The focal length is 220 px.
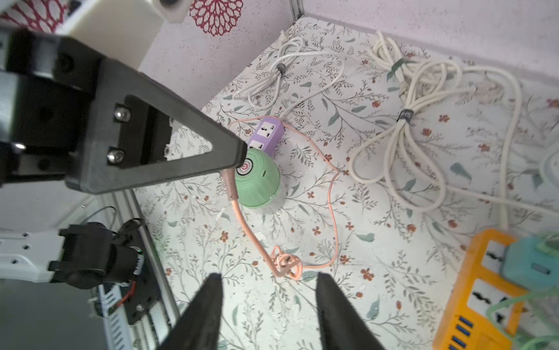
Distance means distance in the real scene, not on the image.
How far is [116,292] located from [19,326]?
0.891 feet

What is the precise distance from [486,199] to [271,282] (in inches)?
13.34

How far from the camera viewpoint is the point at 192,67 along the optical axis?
23.98 inches

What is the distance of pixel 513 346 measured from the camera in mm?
245

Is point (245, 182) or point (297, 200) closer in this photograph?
point (245, 182)

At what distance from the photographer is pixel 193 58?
59.9cm

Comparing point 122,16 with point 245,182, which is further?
point 245,182

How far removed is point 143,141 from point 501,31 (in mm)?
612

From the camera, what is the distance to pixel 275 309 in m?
0.347

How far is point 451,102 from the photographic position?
0.409m

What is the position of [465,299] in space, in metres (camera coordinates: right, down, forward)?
(0.217, 0.135, 0.269)

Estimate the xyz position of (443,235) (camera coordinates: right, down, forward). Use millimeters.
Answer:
(237, 81, 327)

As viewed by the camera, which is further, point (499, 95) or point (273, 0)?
point (273, 0)

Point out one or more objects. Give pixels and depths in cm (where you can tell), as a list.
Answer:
- purple power strip (265, 136): 46.2 cm
- mint green grinder (259, 182): 32.7 cm
- pink cable (231, 184)

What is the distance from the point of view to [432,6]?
1.486 ft

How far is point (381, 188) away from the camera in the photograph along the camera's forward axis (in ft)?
1.243

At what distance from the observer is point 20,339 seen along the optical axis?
45.7 cm

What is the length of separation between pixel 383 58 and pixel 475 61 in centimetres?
16.9
